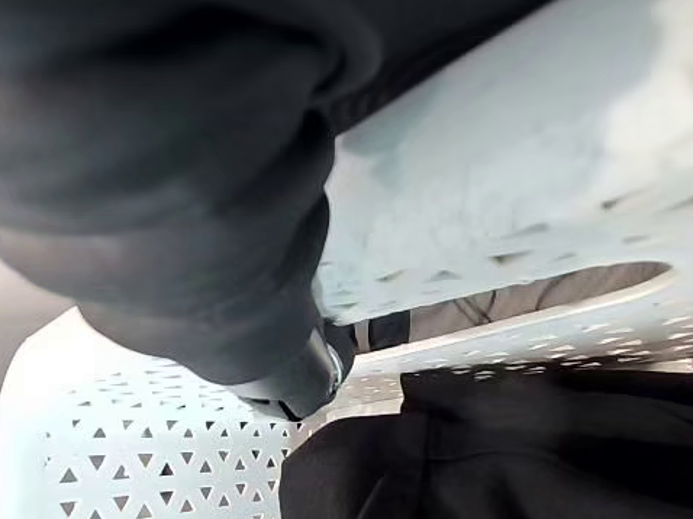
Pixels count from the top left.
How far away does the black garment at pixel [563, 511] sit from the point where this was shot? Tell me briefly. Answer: 14.5 centimeters or so.
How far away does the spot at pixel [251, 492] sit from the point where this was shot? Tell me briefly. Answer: 21.8 centimeters or so.
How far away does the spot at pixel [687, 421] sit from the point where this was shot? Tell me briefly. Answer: 15.6 centimeters or so.
